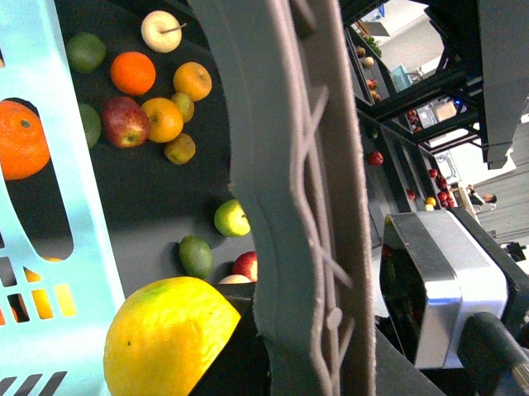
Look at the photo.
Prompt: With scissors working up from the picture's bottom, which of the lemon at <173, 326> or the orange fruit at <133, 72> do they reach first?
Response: the lemon

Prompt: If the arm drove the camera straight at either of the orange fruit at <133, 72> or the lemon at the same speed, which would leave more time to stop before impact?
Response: the orange fruit

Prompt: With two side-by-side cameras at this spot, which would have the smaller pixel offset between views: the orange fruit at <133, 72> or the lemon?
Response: the orange fruit

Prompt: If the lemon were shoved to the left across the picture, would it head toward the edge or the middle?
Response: the edge

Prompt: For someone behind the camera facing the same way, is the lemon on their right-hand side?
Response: no

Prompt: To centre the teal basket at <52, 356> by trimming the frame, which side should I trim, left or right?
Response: right

